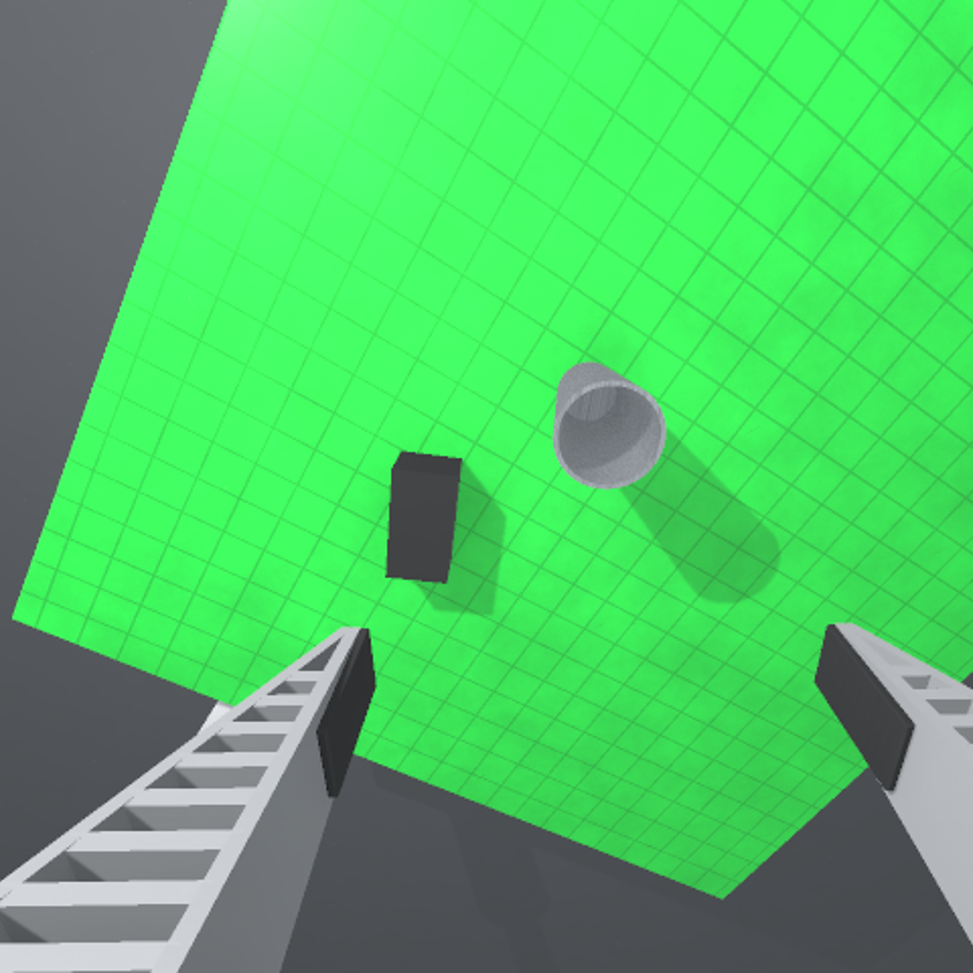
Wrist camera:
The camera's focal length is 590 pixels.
The gripper-frame move from the fingertips to the spot at (868, 276) is 223 millimetres to the right, 65 millimetres up and 323 millimetres forward.
In the gripper's camera frame, the direction toward the spot at (483, 110) is up.
Ignoring sideways offset, the block at (422, 515) is ahead of the fingertips along the gripper's axis by 279 millimetres.
